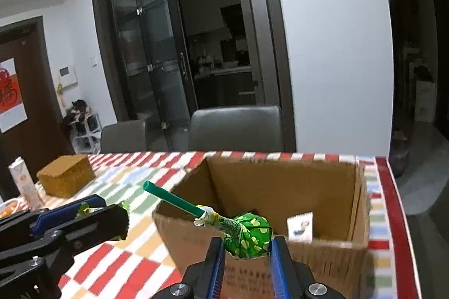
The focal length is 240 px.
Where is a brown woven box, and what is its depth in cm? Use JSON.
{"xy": [66, 173], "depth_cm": 65.1}
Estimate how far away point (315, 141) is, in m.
1.443
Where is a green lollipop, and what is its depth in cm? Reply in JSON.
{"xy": [248, 231], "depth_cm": 12.2}
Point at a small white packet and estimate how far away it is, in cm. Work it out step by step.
Location: (300, 227)
Endpoints: (287, 227), (312, 227)
Apparent size = 312 − 287 = 25 px
Real size ≈ 3.6 cm
Distance from the camera = focal length × real size ÷ apparent size = 240 × 3.6 ÷ 25 = 34.6 cm
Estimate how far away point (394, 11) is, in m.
2.666
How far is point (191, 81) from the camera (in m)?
1.631
